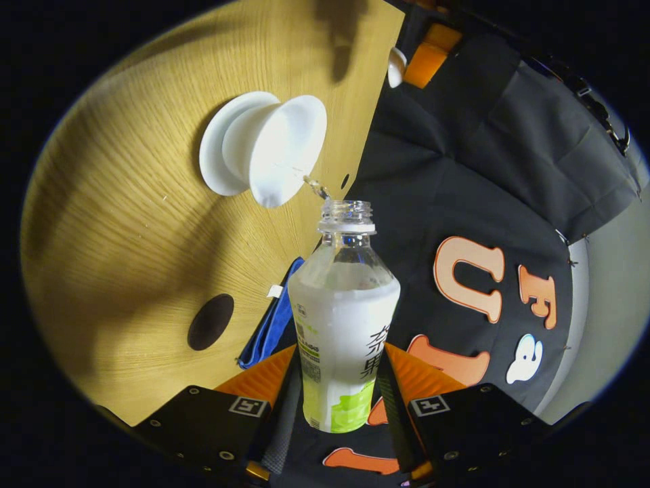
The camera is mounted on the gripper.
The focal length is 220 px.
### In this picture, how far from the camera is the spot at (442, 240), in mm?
572 mm.

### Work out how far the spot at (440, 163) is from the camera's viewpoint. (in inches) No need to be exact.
24 in.

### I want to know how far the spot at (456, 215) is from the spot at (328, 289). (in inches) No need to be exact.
27 in.

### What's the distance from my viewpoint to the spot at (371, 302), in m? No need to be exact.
0.09 m.

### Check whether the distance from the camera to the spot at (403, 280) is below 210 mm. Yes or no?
No.

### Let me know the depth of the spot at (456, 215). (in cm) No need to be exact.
60 cm.

